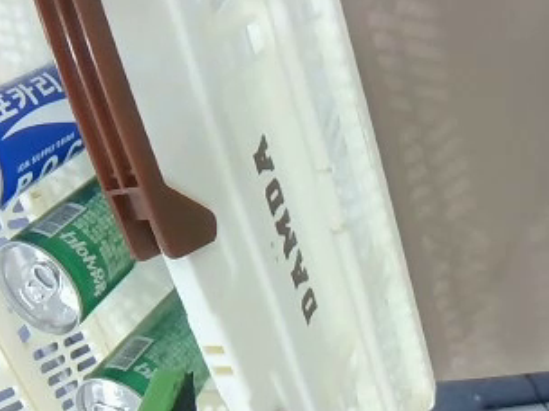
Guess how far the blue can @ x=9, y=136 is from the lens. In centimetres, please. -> about 27.5 centimetres
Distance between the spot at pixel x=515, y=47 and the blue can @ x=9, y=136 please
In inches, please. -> about 9.5 inches
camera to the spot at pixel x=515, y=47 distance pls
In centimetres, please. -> about 30.0 centimetres
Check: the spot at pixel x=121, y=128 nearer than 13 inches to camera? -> yes
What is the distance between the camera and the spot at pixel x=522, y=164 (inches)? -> about 12.8 inches
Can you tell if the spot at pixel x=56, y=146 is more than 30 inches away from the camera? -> no
